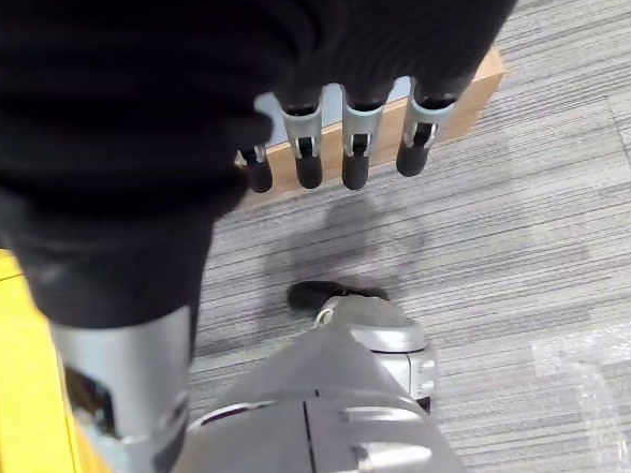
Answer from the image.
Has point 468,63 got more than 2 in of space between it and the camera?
Yes

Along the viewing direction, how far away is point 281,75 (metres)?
0.067 m

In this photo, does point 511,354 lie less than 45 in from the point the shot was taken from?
Yes

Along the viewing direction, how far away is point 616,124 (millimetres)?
566 mm

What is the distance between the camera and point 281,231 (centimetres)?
64.2 cm

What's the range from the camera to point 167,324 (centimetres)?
8.2 cm

